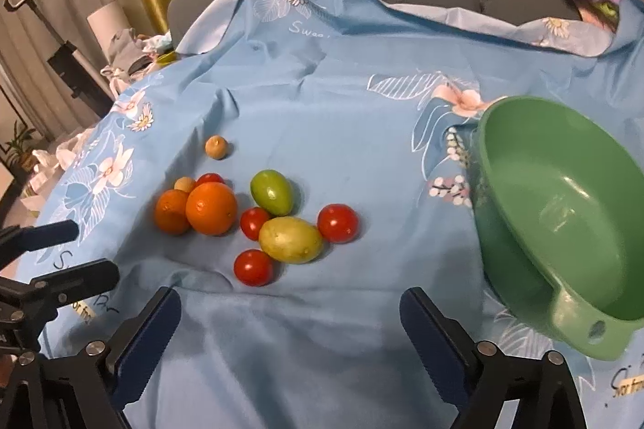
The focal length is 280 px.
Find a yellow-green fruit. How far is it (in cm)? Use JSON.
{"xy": [290, 239], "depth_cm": 19.2}
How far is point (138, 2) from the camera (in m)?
0.868
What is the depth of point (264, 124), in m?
0.333
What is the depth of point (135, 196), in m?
0.302
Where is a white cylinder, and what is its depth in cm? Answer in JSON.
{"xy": [107, 18], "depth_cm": 75.6}
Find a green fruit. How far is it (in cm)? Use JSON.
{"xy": [272, 191], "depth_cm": 22.8}
